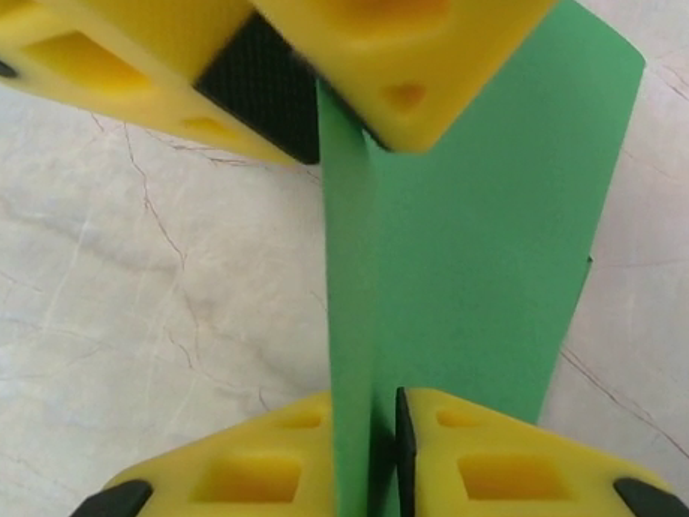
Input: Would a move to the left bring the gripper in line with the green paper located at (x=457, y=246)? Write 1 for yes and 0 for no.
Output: 0
